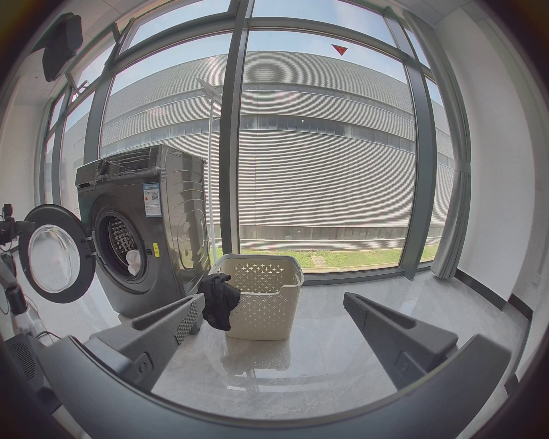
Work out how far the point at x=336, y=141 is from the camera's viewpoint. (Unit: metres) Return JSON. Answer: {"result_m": 0.825}
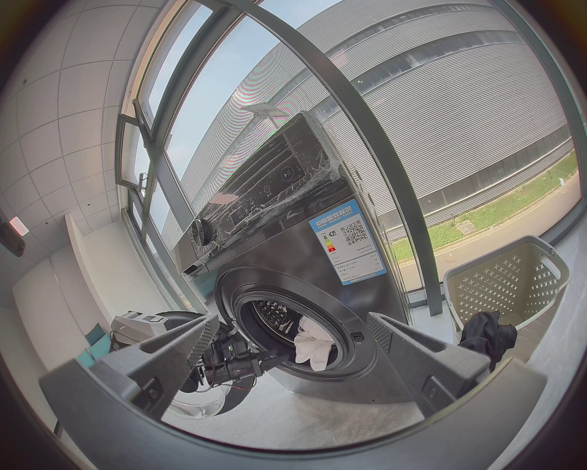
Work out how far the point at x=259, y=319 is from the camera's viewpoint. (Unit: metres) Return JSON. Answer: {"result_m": 0.504}
